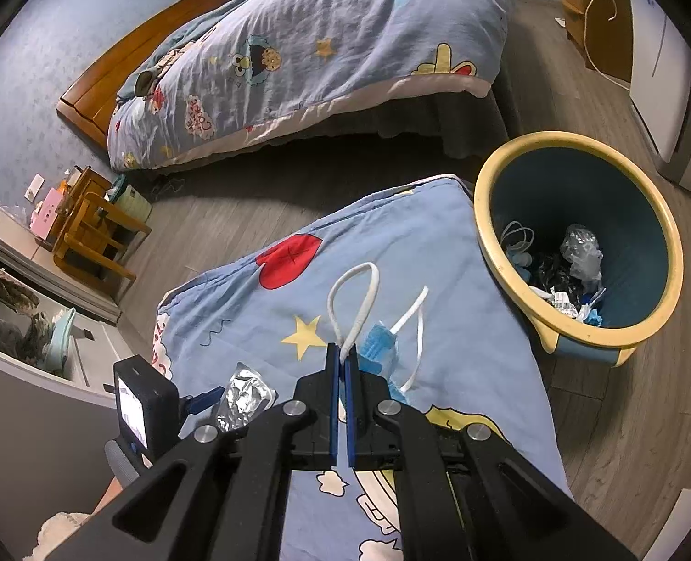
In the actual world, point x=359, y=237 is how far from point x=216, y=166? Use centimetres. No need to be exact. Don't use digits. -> One hundred nine centimetres
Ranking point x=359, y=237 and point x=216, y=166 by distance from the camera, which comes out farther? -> Point x=216, y=166
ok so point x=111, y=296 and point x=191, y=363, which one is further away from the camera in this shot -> Point x=111, y=296
